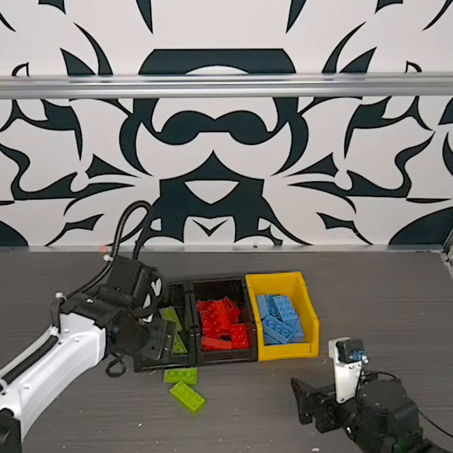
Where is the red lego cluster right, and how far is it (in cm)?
(222, 328), 104.5 cm
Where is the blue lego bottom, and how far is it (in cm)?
(283, 323), 105.1 cm
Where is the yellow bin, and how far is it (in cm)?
(291, 285), 110.7 cm
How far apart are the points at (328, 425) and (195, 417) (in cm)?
27.2
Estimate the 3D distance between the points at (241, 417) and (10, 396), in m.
0.55
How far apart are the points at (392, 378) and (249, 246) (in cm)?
66.8
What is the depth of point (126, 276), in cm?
71.5
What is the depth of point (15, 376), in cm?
52.1
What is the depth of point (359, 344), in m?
0.75
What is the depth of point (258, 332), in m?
1.00
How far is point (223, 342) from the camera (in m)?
1.05
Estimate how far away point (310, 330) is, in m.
1.02
